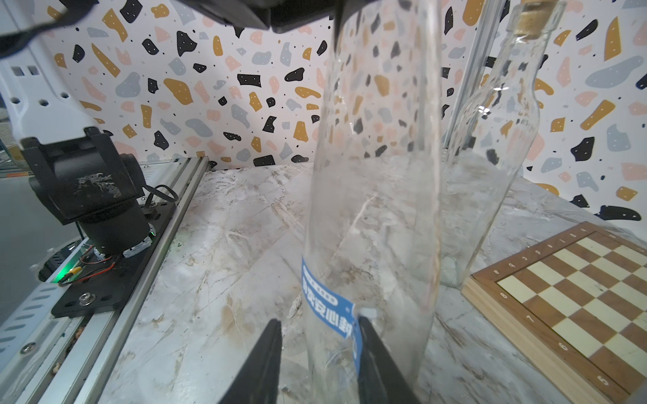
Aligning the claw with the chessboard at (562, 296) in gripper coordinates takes 0.249 metres to the right and 0.098 metres down.
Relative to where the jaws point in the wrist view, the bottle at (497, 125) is 0.056 metres up.
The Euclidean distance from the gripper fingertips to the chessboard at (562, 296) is 0.287 metres.
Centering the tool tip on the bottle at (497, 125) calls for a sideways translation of 0.146 metres to the right.
